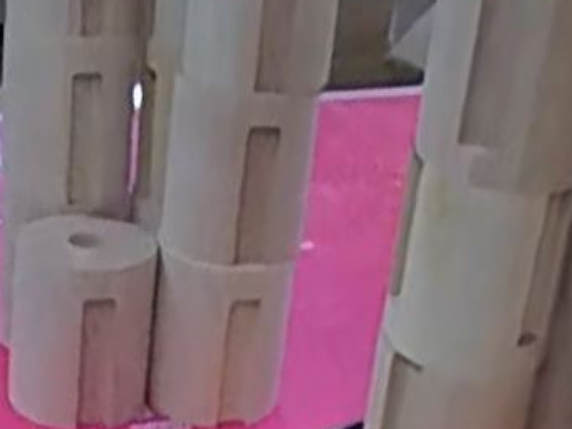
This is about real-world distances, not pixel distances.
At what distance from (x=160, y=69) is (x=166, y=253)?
0.117 meters

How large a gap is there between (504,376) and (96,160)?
0.989 ft

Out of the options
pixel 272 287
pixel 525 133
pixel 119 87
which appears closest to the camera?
pixel 525 133

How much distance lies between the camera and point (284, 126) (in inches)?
29.31

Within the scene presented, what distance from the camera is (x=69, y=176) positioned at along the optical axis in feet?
2.745

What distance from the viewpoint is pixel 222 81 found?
75.1cm

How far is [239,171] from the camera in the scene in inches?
29.58

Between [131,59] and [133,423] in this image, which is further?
[131,59]

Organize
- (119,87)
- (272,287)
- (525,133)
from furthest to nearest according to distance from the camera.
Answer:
1. (119,87)
2. (272,287)
3. (525,133)

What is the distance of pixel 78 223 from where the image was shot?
31.45 inches

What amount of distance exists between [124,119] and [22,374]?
18.7 centimetres

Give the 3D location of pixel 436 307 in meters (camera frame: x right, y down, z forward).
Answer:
(0.073, 0.045, 0.663)

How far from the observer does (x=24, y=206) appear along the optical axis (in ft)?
2.663

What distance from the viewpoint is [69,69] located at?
817mm

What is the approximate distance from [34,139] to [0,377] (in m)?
0.148

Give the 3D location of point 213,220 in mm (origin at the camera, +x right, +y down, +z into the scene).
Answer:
(-41, 3, 759)

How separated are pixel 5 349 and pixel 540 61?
37.4 centimetres

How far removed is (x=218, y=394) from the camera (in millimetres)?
784

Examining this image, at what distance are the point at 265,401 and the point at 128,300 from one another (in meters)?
0.109

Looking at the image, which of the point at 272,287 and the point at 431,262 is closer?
the point at 431,262

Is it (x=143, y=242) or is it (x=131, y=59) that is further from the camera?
(x=131, y=59)

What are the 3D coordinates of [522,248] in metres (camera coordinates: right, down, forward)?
(0.110, 0.016, 0.643)

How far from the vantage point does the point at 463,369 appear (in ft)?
2.184
